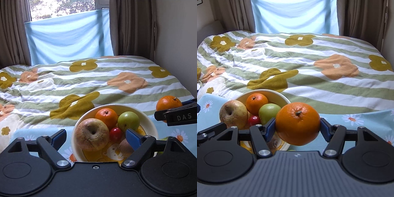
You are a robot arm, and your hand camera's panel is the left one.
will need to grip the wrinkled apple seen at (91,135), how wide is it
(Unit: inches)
2.8
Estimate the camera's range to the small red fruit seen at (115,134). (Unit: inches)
9.7
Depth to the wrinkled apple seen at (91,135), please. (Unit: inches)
8.5
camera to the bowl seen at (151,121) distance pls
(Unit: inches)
10.2
